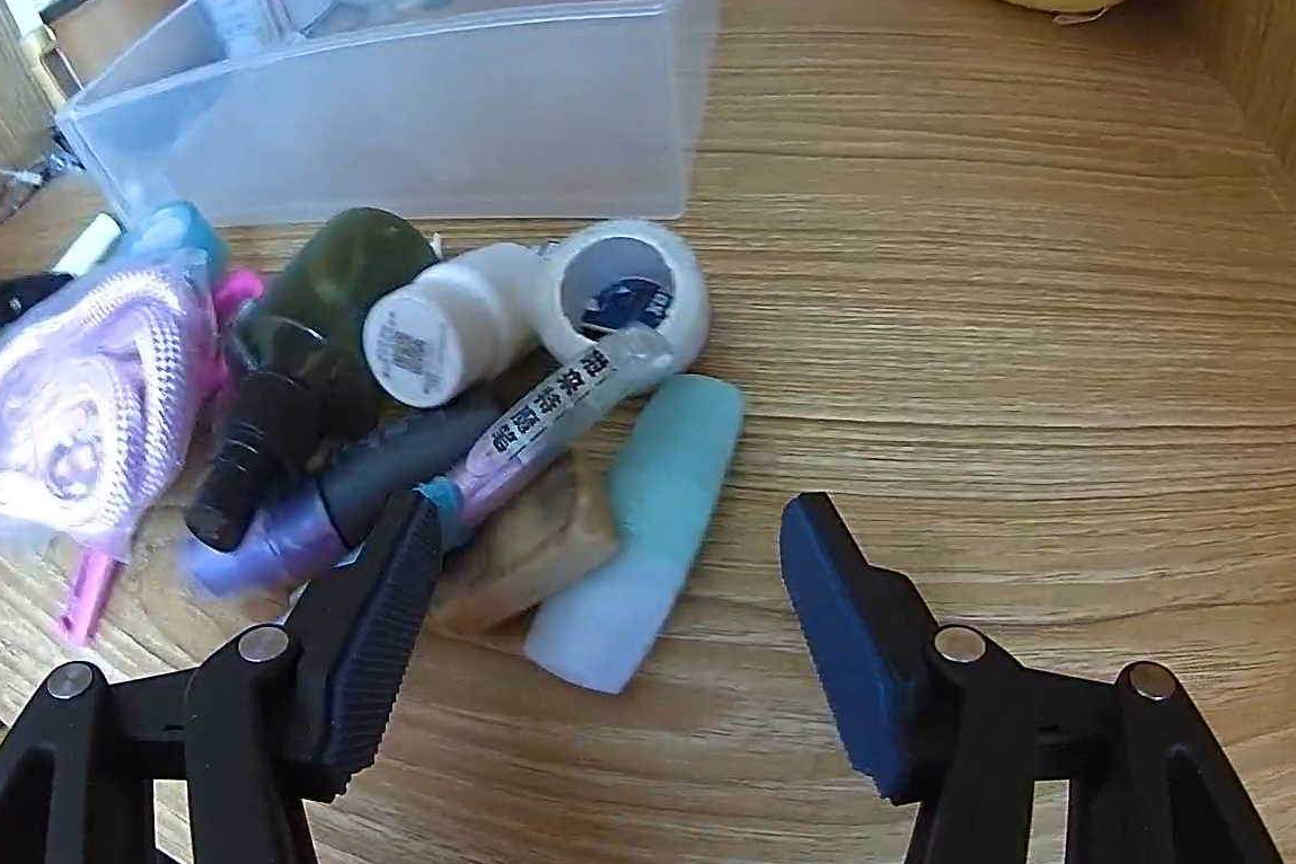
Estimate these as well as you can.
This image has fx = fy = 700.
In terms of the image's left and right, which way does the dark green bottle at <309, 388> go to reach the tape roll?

right

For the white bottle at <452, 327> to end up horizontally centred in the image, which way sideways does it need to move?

right

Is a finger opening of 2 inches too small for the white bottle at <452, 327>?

nope

